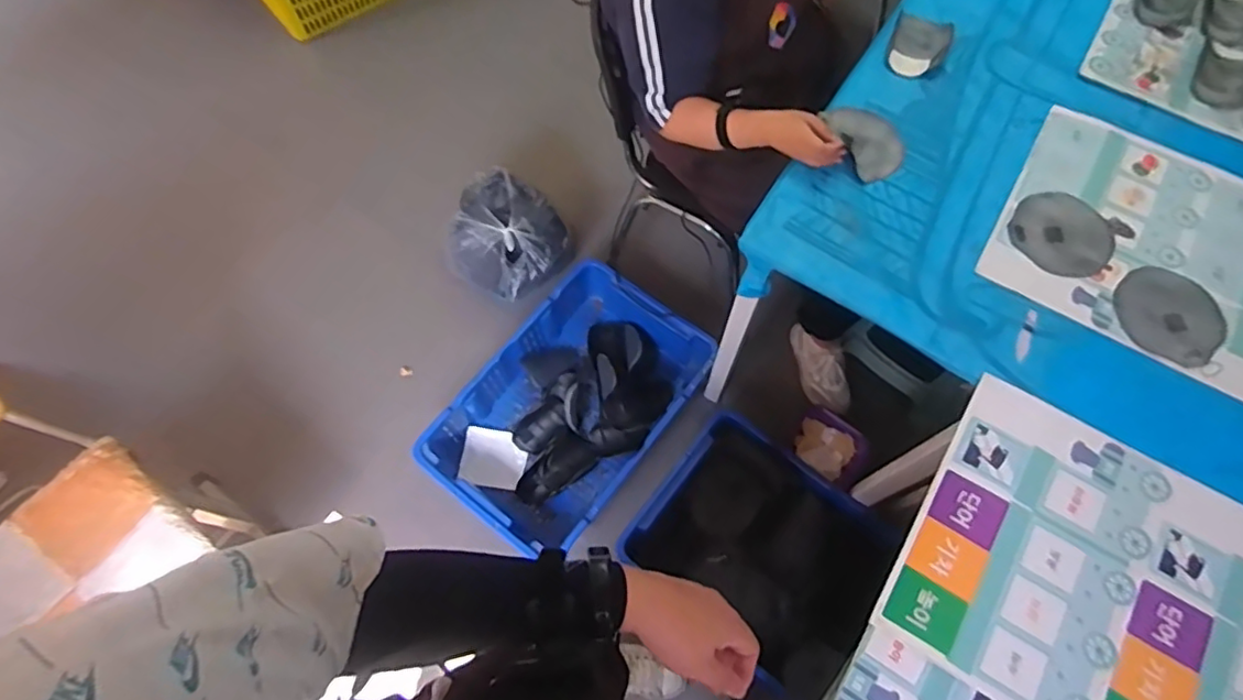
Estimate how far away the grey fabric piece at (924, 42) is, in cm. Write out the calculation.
Endpoints: (923, 18), (910, 78)
Real span ~ 11.0 cm
Span in pixels = sqrt((923 - 910)**2 + (78 - 18)**2) = 61 px
Focal length ~ 650 px
Distance = focal length * real span / span in pixels = 650 * 11.0 / 61 = 117.2 cm
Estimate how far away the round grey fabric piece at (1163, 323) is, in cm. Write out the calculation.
Endpoints: (1115, 288), (1224, 342)
Real span ~ 17.9 cm
Span in pixels = sqrt((1224 - 1115)**2 + (342 - 288)**2) = 122 px
Distance = focal length * real span / span in pixels = 650 * 17.9 / 122 = 95.4 cm
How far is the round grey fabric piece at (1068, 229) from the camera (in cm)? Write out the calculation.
Endpoints: (1015, 208), (1109, 260)
Real span ~ 16.9 cm
Span in pixels = sqrt((1109 - 1015)**2 + (260 - 208)**2) = 107 px
Distance = focal length * real span / span in pixels = 650 * 16.9 / 107 = 102.7 cm
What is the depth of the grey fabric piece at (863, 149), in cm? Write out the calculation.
Endpoints: (841, 107), (884, 179)
Real span ~ 13.8 cm
Span in pixels = sqrt((884 - 841)**2 + (179 - 107)**2) = 84 px
Distance = focal length * real span / span in pixels = 650 * 13.8 / 84 = 106.8 cm
